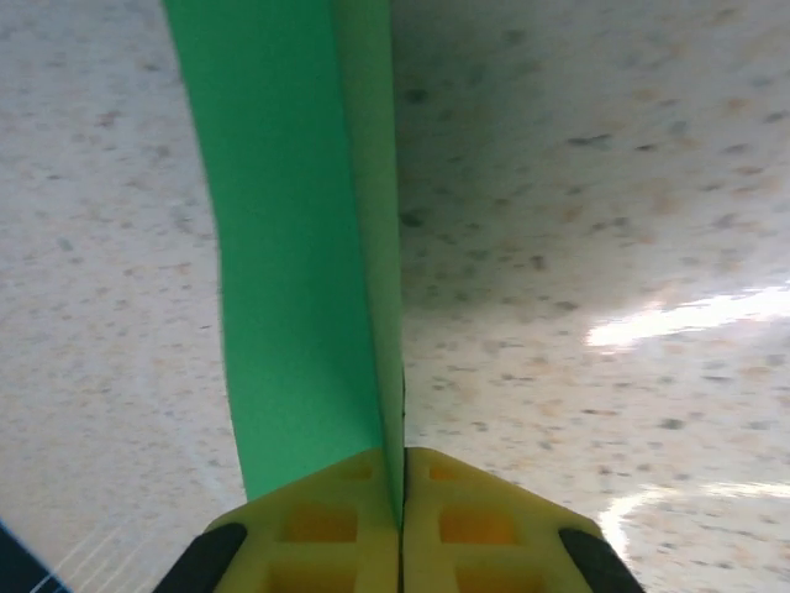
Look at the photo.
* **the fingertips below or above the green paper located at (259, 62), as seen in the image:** below
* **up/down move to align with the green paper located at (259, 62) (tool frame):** up 7.1 centimetres
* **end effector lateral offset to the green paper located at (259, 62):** left 3.2 centimetres
